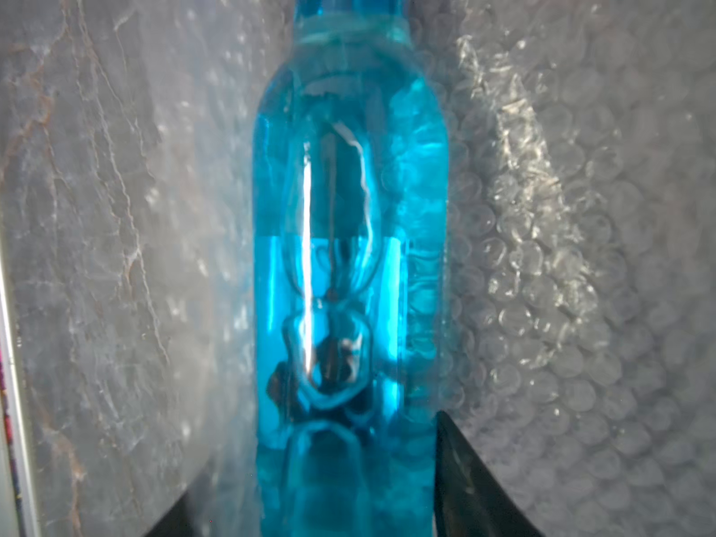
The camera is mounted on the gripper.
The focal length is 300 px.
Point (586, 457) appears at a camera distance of 107 millimeters.
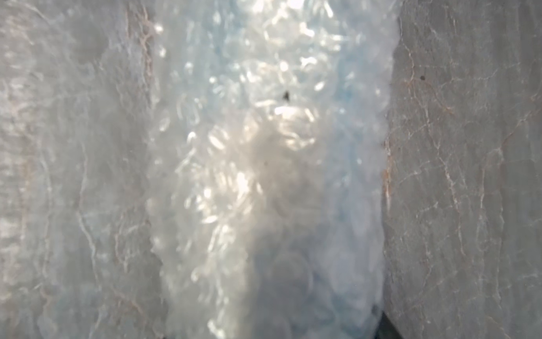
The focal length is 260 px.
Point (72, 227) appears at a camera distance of 101 millimeters.
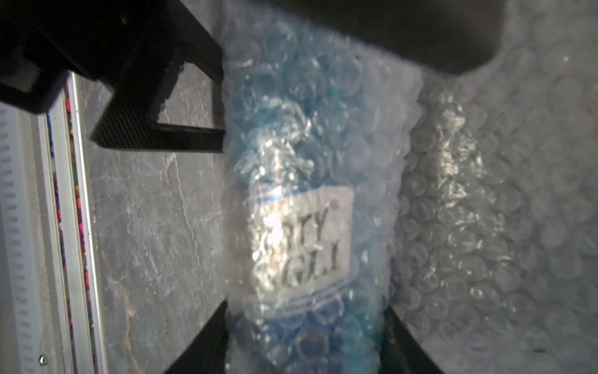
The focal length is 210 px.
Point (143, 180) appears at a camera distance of 152 millimeters.
